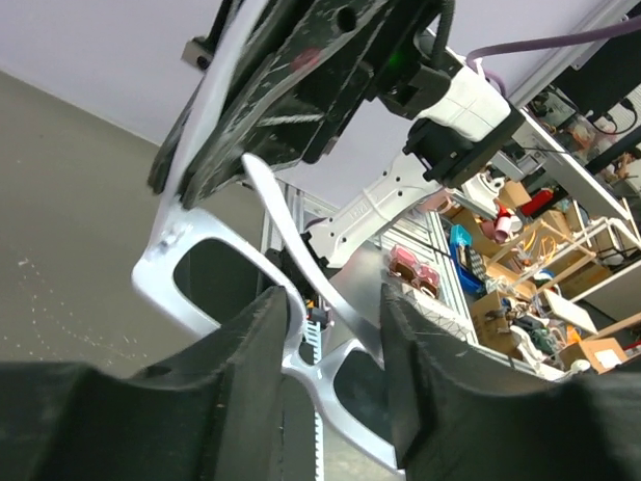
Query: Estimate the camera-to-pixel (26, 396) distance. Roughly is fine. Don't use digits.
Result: Three centimetres
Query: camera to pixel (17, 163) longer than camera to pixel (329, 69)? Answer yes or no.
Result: Yes
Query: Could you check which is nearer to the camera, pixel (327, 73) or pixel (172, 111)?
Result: Pixel (327, 73)
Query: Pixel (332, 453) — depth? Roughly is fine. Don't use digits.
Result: Fifty-nine centimetres
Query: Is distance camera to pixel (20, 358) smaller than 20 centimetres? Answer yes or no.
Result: No
